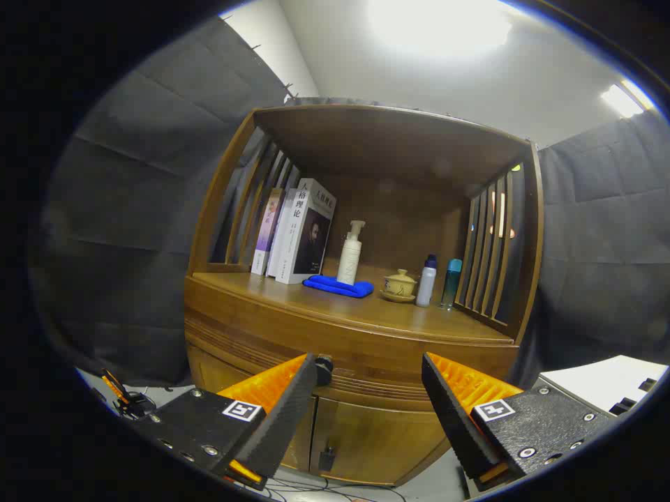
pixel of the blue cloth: <338, 285>
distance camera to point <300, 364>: 13.1 centimeters
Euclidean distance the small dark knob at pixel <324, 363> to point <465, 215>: 60.6 centimeters
